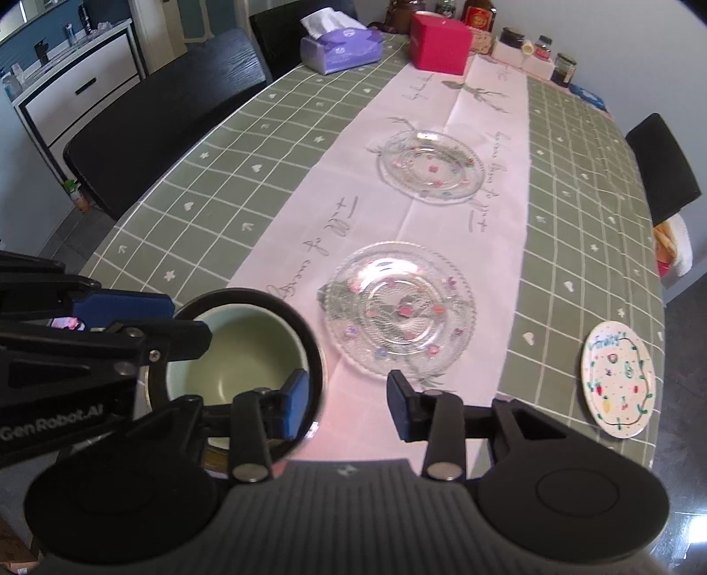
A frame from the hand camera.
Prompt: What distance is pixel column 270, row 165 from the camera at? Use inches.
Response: Depth: 16.9in.

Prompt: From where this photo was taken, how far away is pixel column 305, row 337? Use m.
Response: I'd estimate 0.217m.

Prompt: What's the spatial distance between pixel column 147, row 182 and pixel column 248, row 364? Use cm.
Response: Estimated: 37.2cm.

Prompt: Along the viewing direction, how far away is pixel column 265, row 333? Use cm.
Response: About 22.7cm from the camera.

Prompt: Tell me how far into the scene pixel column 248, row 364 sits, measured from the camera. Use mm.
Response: That's 232mm.

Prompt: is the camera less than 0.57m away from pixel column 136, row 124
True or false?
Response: true

